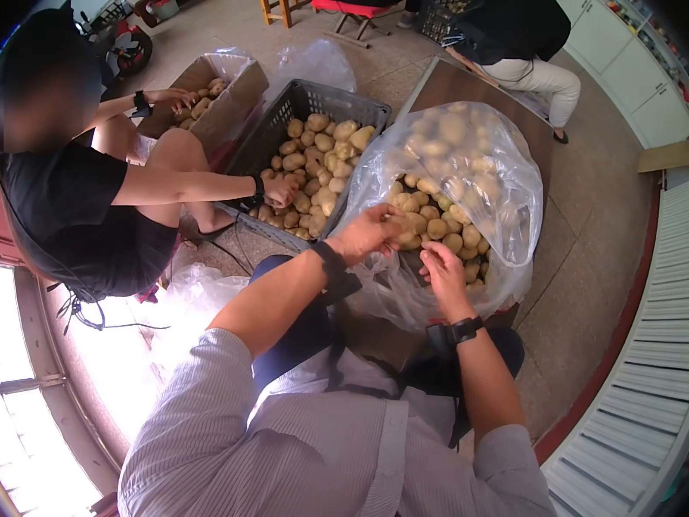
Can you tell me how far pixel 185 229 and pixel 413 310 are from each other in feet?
2.85

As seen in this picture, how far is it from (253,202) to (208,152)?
0.25 meters

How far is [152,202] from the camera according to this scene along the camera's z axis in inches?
18.53

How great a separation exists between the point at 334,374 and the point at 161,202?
509 mm

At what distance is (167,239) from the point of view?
60.6cm

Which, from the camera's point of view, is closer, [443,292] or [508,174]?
[443,292]

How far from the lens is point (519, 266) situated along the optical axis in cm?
52.0

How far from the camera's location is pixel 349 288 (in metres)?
0.44

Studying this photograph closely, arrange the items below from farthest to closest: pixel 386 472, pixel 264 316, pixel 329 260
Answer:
1. pixel 329 260
2. pixel 264 316
3. pixel 386 472

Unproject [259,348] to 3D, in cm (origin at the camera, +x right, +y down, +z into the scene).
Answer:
(-12.0, 12.7, 34.7)

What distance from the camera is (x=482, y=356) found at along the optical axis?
373mm

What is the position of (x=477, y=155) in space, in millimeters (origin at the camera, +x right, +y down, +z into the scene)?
(335, -264, 571)

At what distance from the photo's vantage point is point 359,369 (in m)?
0.47

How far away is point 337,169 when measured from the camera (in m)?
0.78

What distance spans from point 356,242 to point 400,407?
0.25 m

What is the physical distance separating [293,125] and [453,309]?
2.510ft

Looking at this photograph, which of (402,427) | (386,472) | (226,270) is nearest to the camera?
(386,472)

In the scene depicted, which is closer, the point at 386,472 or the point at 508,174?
the point at 386,472

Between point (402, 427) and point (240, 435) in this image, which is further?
point (402, 427)

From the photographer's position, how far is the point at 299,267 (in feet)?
1.25

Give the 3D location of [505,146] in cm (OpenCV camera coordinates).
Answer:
(40.3, -28.5, 53.1)

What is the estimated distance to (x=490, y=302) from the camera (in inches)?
20.28

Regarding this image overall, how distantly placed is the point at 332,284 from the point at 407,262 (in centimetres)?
26.6
